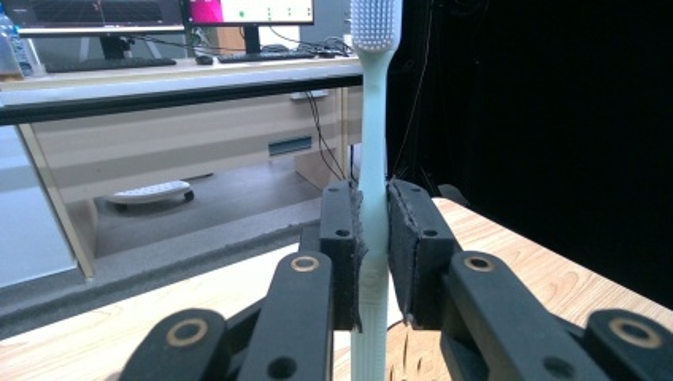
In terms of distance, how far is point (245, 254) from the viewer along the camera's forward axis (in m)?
1.460

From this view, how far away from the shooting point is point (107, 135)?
3.924 feet

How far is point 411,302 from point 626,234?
3.932 feet

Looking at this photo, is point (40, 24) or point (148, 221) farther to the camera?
point (148, 221)

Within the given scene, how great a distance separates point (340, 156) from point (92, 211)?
1.235 metres

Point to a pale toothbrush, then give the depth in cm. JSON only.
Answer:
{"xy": [370, 159], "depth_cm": 9.7}

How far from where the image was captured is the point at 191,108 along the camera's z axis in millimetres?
1290

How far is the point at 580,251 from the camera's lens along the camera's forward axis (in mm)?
1095

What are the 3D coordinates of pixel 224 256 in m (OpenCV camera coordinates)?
(-0.476, 0.279, 1.459)

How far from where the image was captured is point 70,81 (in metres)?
1.028

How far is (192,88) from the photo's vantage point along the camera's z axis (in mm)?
1010

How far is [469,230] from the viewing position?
50.4 centimetres

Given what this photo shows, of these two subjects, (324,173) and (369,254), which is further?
(324,173)

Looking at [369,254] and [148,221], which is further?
[148,221]

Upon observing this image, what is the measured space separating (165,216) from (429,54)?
1.452 metres

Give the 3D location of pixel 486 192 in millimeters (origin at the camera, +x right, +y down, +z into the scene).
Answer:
(607, 9, 1393)

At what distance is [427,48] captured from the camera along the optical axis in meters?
1.308

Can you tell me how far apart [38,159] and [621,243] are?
1813mm
